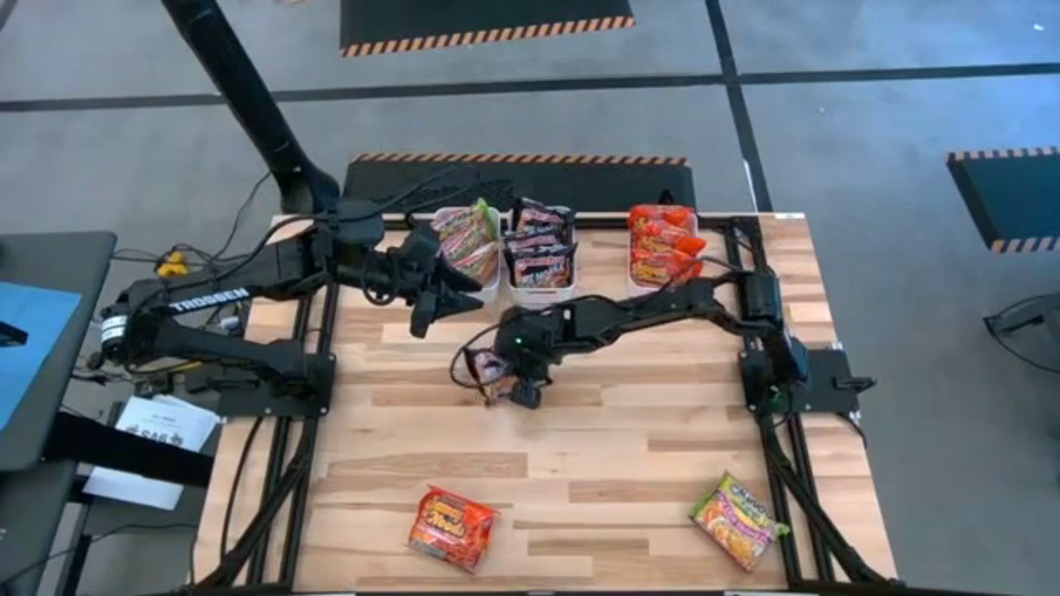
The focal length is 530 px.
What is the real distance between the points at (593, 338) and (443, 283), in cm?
24.9
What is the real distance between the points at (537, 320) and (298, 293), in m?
0.347
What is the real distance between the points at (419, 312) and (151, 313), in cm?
32.7
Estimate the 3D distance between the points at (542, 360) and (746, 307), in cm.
34.7
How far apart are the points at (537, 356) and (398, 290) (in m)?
0.292
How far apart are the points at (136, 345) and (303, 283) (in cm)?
23.2
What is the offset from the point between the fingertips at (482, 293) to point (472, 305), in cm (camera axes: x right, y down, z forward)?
-1.2, 1.7, -2.3
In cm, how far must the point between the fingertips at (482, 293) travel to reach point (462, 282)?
3.6
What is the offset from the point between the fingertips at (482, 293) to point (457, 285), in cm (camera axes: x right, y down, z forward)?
-3.8, -1.2, 1.1
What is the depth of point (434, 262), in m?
0.769
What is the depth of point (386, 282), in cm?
70.7
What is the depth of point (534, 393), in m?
0.915
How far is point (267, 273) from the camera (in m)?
0.655
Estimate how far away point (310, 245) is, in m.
0.681
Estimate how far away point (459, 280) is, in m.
0.779
